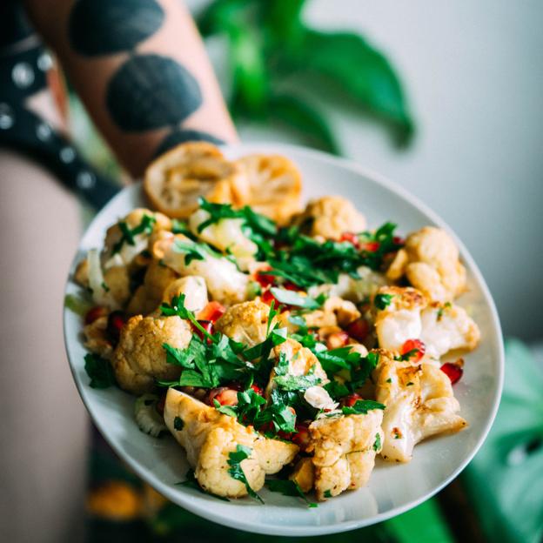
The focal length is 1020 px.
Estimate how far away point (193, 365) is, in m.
0.55
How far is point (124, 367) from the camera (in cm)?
55.3
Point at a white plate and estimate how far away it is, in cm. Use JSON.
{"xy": [385, 475], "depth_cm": 53.5}
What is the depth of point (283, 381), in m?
0.53
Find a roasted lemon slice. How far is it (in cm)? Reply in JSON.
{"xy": [191, 179], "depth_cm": 67.7}
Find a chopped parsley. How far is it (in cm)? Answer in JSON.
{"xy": [238, 470], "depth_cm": 50.5}
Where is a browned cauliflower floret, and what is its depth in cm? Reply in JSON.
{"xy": [218, 444], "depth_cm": 50.6}
